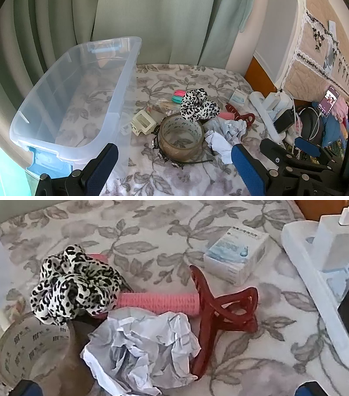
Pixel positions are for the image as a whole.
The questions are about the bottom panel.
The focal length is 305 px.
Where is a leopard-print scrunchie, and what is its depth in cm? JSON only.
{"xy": [74, 289], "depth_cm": 23.5}
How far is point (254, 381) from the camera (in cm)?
24.2
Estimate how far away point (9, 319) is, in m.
0.306
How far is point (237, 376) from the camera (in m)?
0.247
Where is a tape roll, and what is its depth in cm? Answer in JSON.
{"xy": [42, 360], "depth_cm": 29.3}
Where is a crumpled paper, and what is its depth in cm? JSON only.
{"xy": [145, 356], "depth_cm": 20.9}
